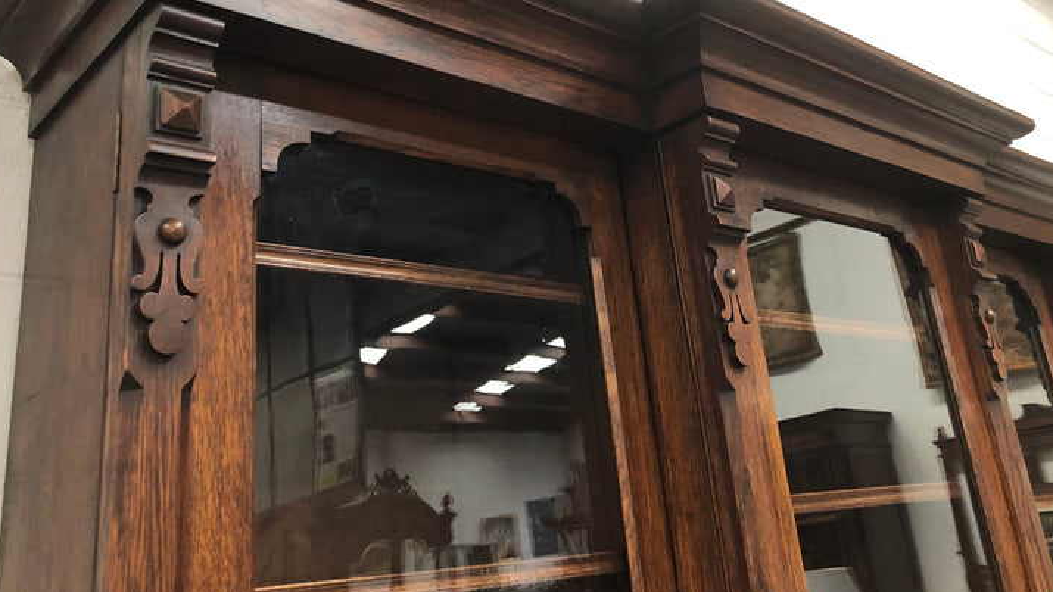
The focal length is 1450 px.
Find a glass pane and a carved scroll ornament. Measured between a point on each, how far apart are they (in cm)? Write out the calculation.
Glass pane: pixel (427, 438), depth: about 140.0 cm
Carved scroll ornament: pixel (726, 242), depth: about 158.9 cm
Gap across the image: about 36.5 cm
Depth gap = 158.9 - 140.0 = 18.9 cm
Straight-line distance = sqrt(gap across the image^2 + depth gap^2) = sqrt(36.5^2 + 18.9^2) = 41.1 cm
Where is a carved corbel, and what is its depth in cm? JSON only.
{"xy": [174, 177], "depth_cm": 124.0}
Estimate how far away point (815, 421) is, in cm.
167.1
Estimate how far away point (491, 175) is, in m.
1.55
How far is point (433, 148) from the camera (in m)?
1.50
